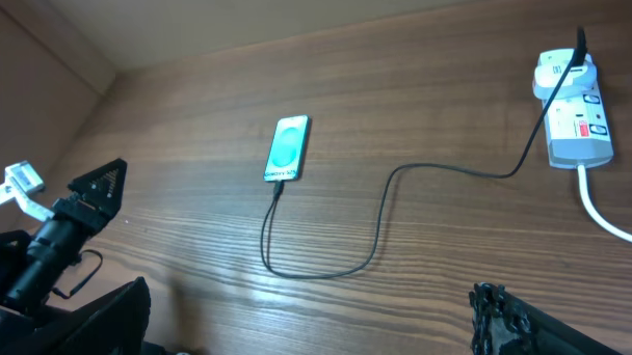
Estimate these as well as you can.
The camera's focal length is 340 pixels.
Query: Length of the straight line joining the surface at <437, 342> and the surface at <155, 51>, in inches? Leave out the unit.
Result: 40.6
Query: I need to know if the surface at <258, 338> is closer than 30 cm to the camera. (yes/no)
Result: No.
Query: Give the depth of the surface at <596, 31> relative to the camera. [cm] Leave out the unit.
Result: 54.6
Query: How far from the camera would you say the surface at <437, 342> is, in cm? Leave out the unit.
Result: 39.5
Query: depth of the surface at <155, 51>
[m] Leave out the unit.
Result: 0.990
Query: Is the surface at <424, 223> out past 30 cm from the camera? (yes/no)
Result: Yes.
